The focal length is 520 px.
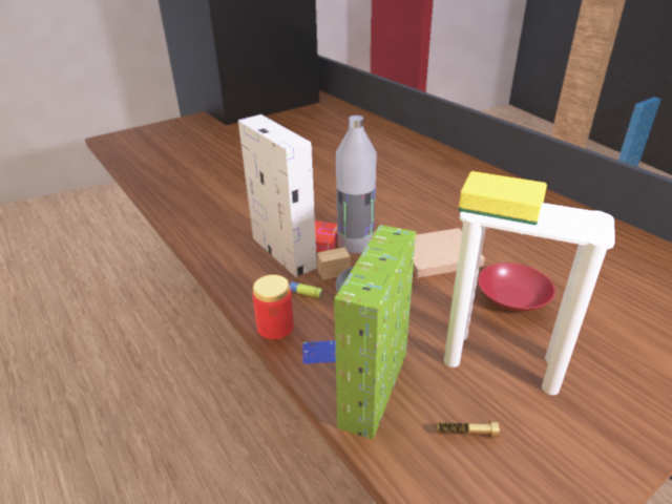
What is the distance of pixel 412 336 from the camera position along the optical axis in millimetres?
988

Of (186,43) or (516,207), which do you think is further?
(186,43)

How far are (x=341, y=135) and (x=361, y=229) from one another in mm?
724

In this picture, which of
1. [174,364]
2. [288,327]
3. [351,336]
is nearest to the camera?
[351,336]

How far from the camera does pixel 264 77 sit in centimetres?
191.8

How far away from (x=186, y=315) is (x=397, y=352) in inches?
55.35

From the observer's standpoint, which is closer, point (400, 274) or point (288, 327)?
point (400, 274)

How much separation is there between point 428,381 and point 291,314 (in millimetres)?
278

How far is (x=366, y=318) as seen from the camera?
668 mm

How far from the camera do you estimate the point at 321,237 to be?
1224 mm

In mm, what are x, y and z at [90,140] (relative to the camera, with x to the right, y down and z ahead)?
(-860, -392, 1825)

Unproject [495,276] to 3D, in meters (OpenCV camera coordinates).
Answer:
(0.340, 0.053, 1.110)

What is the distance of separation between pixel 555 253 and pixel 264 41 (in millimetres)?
1256

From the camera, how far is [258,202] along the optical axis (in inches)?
46.13

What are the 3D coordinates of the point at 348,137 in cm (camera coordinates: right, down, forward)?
(2.5, -24.1, 109.1)

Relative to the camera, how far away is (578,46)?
251.4cm

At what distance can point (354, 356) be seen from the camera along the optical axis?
2.348 feet

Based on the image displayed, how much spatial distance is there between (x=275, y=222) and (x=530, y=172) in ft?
2.61

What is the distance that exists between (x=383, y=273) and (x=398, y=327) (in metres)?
0.14

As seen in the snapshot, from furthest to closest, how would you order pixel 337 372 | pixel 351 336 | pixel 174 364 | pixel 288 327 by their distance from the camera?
pixel 174 364 → pixel 288 327 → pixel 337 372 → pixel 351 336

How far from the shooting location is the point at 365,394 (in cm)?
75.0

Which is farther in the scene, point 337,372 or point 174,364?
point 174,364

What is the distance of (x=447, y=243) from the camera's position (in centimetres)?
120.7
